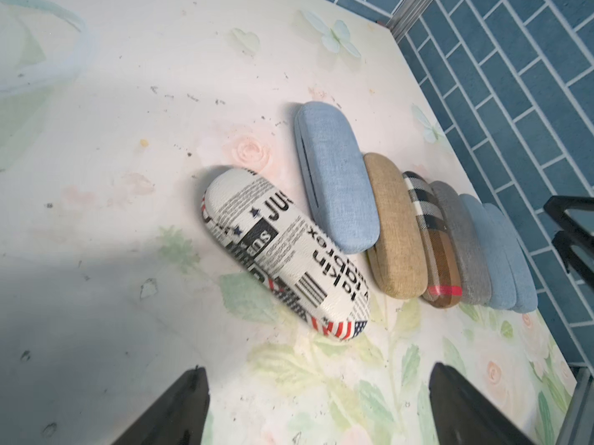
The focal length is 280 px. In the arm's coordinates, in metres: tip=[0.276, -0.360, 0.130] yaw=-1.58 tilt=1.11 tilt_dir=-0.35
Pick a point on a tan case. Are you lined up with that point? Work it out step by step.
Tan case: at (395, 227)
Going straight down, the gripper lands at: (215, 382)
Offset right in the image ≈ 0.144 m
Offset up in the image ≈ 0.127 m
Image right, in the arm's axes = (cos(yaw), sin(yaw)) = (cos(-1.58), sin(-1.58)) = (-0.009, -1.000)
Image up, in the arm's axes = (-sin(yaw), cos(yaw)) = (1.000, -0.009)
Move = offset right × image right + offset up × image up = 0.144 × (-0.009, -1.000) + 0.127 × (1.000, -0.009) = (0.126, -0.145) m
Goal = tip + move = (0.276, -0.360) + (0.126, -0.145) = (0.402, -0.505) m
Length of the move = √(0.126² + (-0.145)²) = 0.192 m
Lined up (within 0.02 m)? 0.192 ≥ 0.02, so no
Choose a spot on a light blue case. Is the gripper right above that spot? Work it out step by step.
Light blue case: at (336, 179)
Going straight down, the gripper lands at: (215, 382)
Offset right in the image ≈ 0.071 m
Offset up in the image ≈ 0.153 m
Image right, in the arm's axes = (cos(yaw), sin(yaw)) = (cos(-1.58), sin(-1.58)) = (-0.009, -1.000)
Image up, in the arm's axes = (-sin(yaw), cos(yaw)) = (1.000, -0.009)
Move = offset right × image right + offset up × image up = 0.071 × (-0.009, -1.000) + 0.153 × (1.000, -0.009) = (0.152, -0.072) m
Goal = tip + move = (0.276, -0.360) + (0.152, -0.072) = (0.428, -0.432) m
Length of the move = √(0.152² + (-0.072)²) = 0.168 m
Lined up (within 0.02 m)? 0.168 ≥ 0.02, so no
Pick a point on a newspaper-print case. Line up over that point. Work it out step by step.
Newspaper-print case: at (286, 247)
Going straight down, the gripper lands at: (215, 382)
Offset right in the image ≈ 0.024 m
Offset up in the image ≈ 0.077 m
Image right, in the arm's axes = (cos(yaw), sin(yaw)) = (cos(-1.58), sin(-1.58)) = (-0.009, -1.000)
Image up, in the arm's axes = (-sin(yaw), cos(yaw)) = (1.000, -0.009)
Move = offset right × image right + offset up × image up = 0.024 × (-0.009, -1.000) + 0.077 × (1.000, -0.009) = (0.077, -0.025) m
Goal = tip + move = (0.276, -0.360) + (0.077, -0.025) = (0.353, -0.385) m
Length of the move = √(0.077² + (-0.025)²) = 0.081 m
Lined up before the move (within 0.02 m)? 0.081 ≥ 0.02, so no
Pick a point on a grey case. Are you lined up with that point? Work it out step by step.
Grey case: at (461, 247)
Going straight down, the gripper lands at: (215, 382)
Offset right in the image ≈ 0.263 m
Offset up in the image ≈ 0.135 m
Image right, in the arm's axes = (cos(yaw), sin(yaw)) = (cos(-1.58), sin(-1.58)) = (-0.009, -1.000)
Image up, in the arm's axes = (-sin(yaw), cos(yaw)) = (1.000, -0.009)
Move = offset right × image right + offset up × image up = 0.263 × (-0.009, -1.000) + 0.135 × (1.000, -0.009) = (0.133, -0.264) m
Goal = tip + move = (0.276, -0.360) + (0.133, -0.264) = (0.409, -0.624) m
Length of the move = √(0.133² + (-0.264)²) = 0.296 m
Lined up (within 0.02 m)? 0.296 ≥ 0.02, so no
